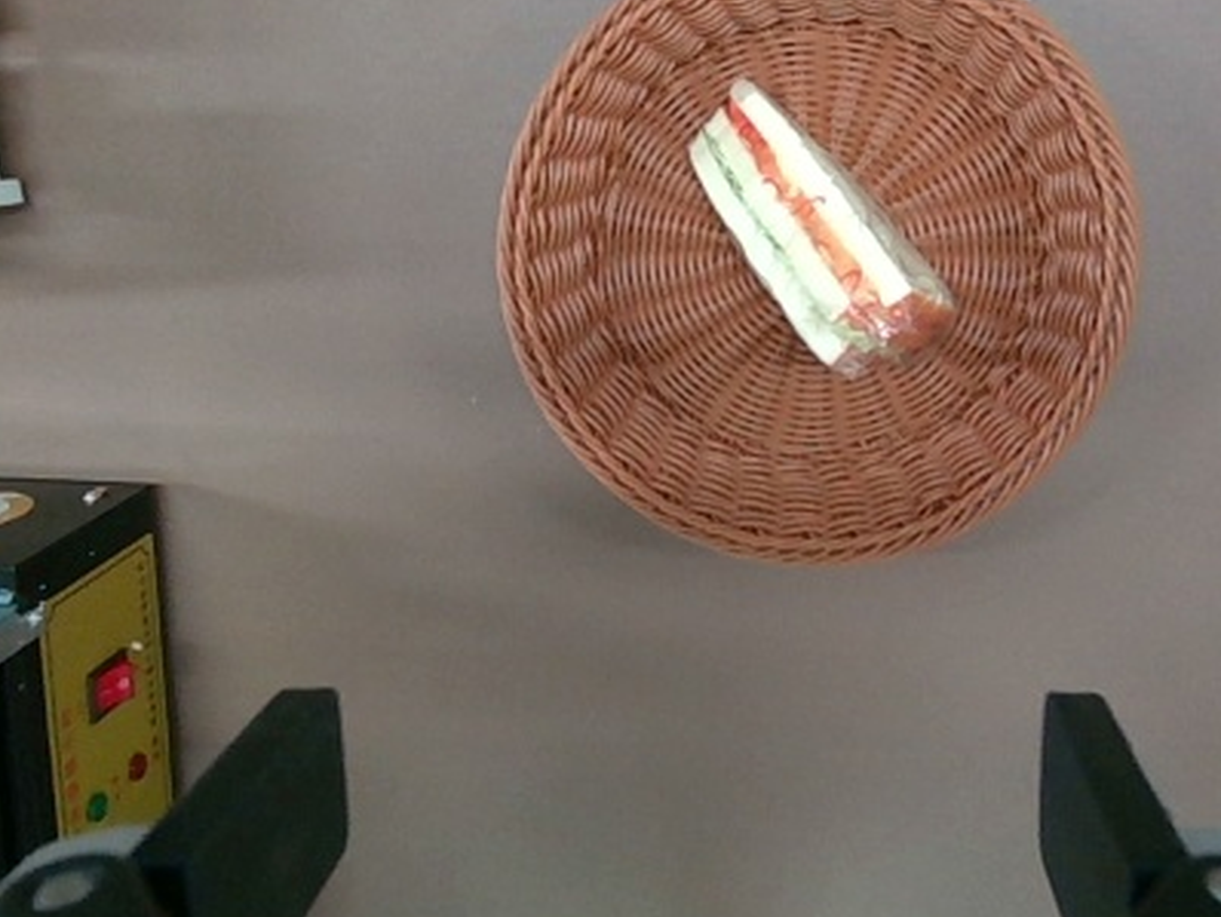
<question>To tow the sandwich toward the nearer side edge of the picture, do you pull it left?</question>
<answer>No.</answer>
<question>After a pan to centre the sandwich that goes twice as far as needed, on which side of centre does the sandwich end up, right or left?</question>
<answer>Left.</answer>
<question>If an opening were sized for the basket @ (605,394) but the sandwich needed to pass through, would it be too wide or too narrow?</question>
<answer>Too wide.</answer>
